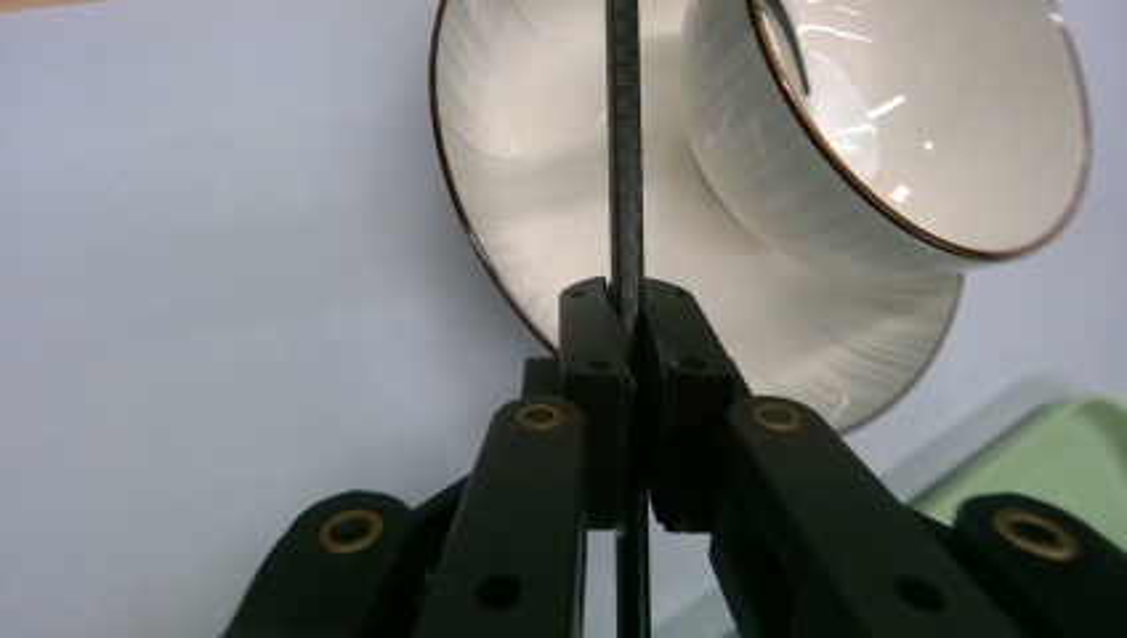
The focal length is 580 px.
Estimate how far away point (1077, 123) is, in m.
0.16
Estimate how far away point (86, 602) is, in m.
0.12
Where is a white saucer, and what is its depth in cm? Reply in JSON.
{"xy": [532, 200], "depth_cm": 17.0}
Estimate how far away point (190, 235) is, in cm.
14.4
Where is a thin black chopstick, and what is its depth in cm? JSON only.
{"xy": [625, 160], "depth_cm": 9.8}
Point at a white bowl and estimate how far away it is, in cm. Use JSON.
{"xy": [918, 120], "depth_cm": 18.6}
